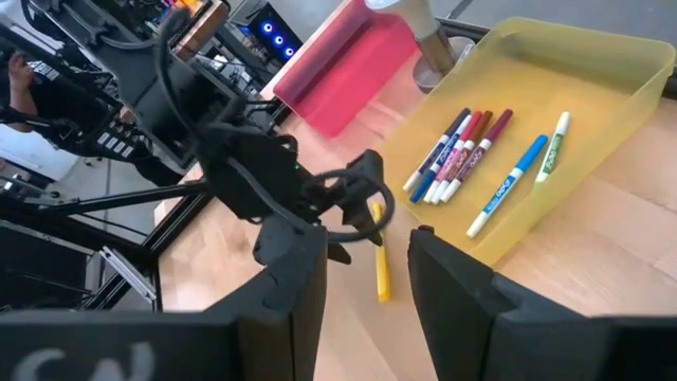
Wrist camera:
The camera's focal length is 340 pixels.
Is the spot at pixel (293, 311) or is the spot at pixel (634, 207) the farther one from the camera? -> The spot at pixel (634, 207)
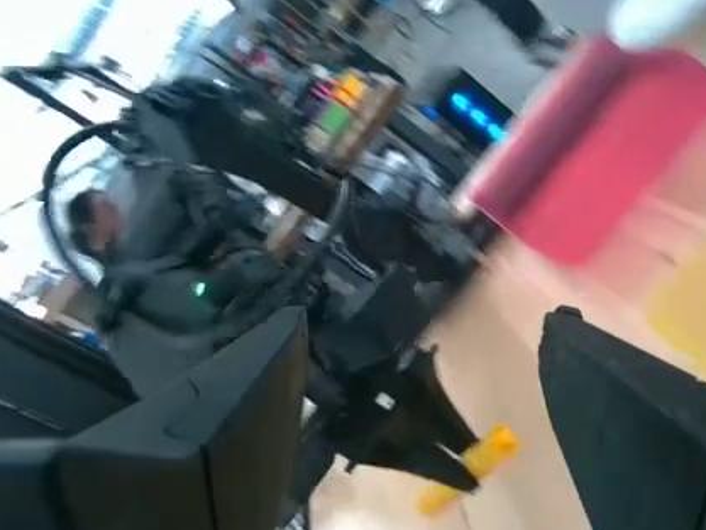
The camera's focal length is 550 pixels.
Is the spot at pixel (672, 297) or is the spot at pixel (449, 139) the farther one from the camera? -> The spot at pixel (449, 139)
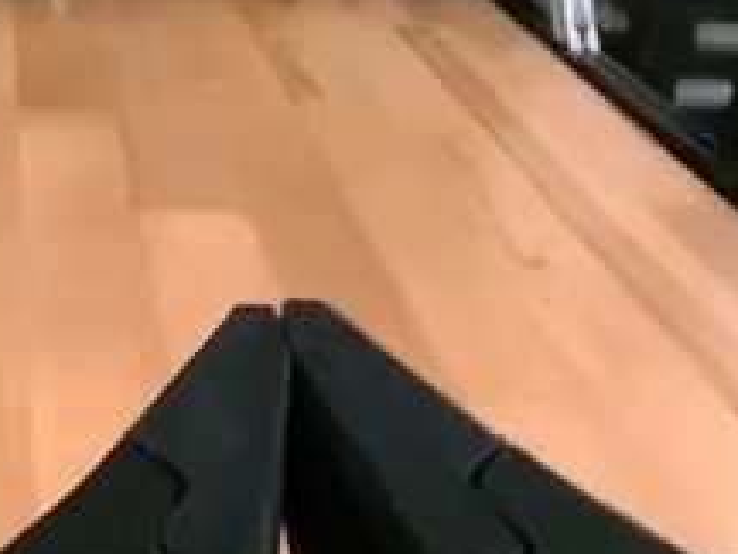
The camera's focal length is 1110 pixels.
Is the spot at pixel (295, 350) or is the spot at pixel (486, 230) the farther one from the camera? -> The spot at pixel (486, 230)
